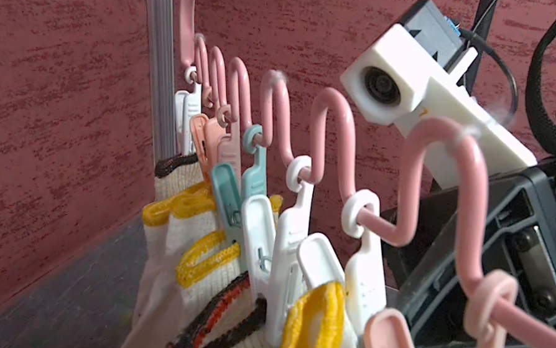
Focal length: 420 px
How far does pixel (394, 105) lie from the point of view of this shot?
[1] 403 millimeters
[2] 184 millimeters
[2]

How far does pixel (540, 167) lie from the point of view of this shot?
[1] 158 millimeters
[2] 72 millimeters
[1]

How far does pixel (453, 6) lie from the point of view of this shot?
[1] 601 millimeters
[2] 276 millimeters
[1]

